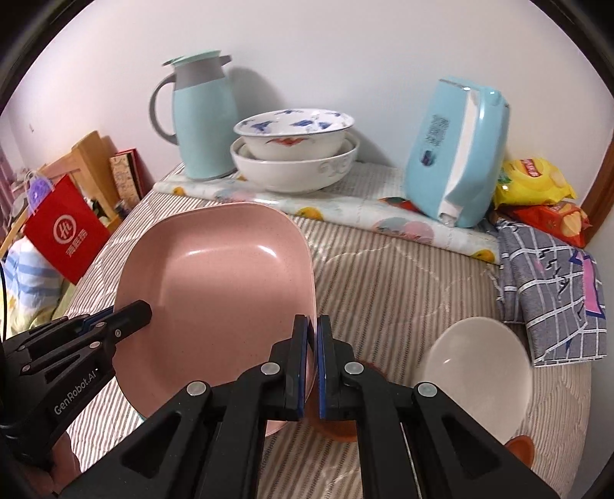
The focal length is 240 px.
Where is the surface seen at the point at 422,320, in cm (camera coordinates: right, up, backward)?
(11.9, -6.3, -23.0)

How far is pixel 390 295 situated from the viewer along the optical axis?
9.86 inches

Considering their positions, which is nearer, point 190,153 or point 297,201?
point 297,201

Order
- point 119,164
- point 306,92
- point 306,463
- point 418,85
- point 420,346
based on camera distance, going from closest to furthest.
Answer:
point 306,463
point 420,346
point 418,85
point 306,92
point 119,164

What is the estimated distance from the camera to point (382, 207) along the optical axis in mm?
301

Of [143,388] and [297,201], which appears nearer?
[143,388]

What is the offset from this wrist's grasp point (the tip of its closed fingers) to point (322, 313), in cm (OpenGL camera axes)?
(1.0, -1.7, -11.3)

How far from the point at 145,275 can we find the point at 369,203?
0.281 metres

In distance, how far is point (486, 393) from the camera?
0.558 feet

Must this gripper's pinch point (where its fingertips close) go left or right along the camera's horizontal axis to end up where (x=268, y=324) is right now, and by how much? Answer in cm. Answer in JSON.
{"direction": "left", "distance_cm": 2.8}

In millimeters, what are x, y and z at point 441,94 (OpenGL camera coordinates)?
(167, 216, -214)

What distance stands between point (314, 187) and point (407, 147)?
219mm

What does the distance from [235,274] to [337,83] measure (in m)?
0.370

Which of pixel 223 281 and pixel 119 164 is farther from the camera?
pixel 119 164

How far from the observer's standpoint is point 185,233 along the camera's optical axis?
0.163m

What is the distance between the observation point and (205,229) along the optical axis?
164 millimetres

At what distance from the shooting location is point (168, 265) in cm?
16.4

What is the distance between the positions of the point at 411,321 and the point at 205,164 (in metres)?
0.406

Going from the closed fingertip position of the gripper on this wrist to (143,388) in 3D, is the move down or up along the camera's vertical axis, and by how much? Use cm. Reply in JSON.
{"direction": "down", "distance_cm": 4.8}

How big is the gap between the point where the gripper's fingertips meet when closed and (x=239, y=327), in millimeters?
51

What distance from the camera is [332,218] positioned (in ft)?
0.990

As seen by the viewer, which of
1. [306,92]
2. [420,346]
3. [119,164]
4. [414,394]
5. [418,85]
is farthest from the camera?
[119,164]

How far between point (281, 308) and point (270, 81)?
41.9 centimetres

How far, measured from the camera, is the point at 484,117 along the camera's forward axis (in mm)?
153

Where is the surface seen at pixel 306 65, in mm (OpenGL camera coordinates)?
(-10, 342, -308)

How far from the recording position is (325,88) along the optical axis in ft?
1.099

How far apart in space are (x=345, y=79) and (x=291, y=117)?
12.1 centimetres
